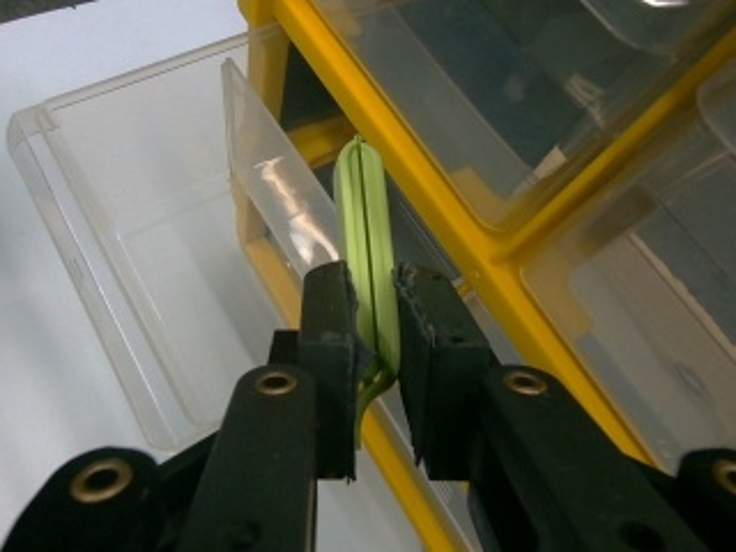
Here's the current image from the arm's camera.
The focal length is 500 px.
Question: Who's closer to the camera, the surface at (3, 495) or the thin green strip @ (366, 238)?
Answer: the thin green strip @ (366, 238)

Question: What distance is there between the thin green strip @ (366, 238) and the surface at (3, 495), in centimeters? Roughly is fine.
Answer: 30 cm

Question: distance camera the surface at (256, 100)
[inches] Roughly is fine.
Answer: 7 in

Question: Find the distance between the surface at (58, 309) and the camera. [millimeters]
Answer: 314 mm

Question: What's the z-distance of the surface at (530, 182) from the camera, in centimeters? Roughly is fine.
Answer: 13 cm

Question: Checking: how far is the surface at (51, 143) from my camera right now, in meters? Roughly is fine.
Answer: 0.15 m

